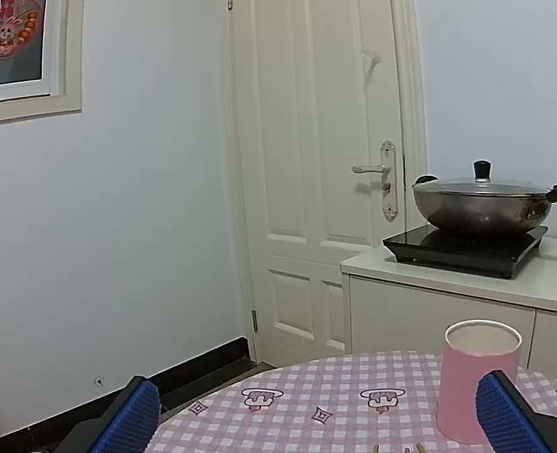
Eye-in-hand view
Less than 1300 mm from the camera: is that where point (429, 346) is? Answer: Yep.
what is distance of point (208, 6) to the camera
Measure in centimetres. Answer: 167 cm.
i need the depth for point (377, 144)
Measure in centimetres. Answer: 124 cm.
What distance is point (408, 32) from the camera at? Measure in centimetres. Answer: 107 cm.
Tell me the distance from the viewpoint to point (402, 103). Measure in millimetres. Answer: 1138 mm.
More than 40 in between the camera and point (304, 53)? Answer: Yep.
